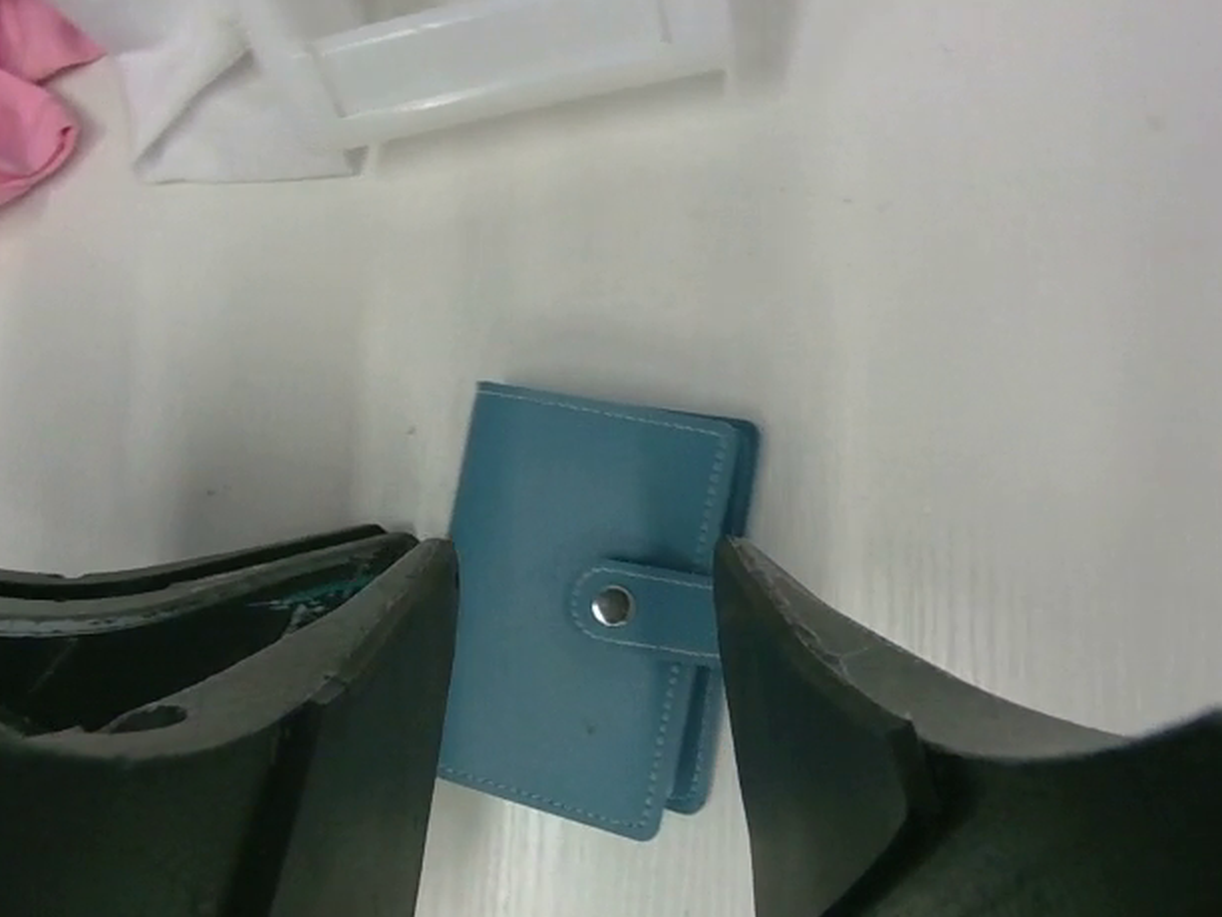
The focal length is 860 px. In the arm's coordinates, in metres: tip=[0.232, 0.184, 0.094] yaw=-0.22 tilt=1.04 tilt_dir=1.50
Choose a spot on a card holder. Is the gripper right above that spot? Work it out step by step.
Card holder: at (605, 485)
Where the gripper would land: (647, 559)
Offset right in the picture ≈ -0.011 m
Offset up in the picture ≈ 0.019 m
Picture right, in the arm's axes = (cos(yaw), sin(yaw)) = (cos(-0.22), sin(-0.22)) = (0.976, -0.218)
Picture up, in the arm's axes = (-sin(yaw), cos(yaw)) = (0.218, 0.976)
Move = offset right × picture right + offset up × picture up = -0.011 × (0.976, -0.218) + 0.019 × (0.218, 0.976) = (-0.007, 0.021) m
Target = tip + move = (0.232, 0.184) + (-0.007, 0.021) = (0.225, 0.205) m
Distance to move = √((-0.007)² + 0.021²) = 0.022 m
Lined up (within 0.02 m)? 0.022 ≥ 0.02, so no
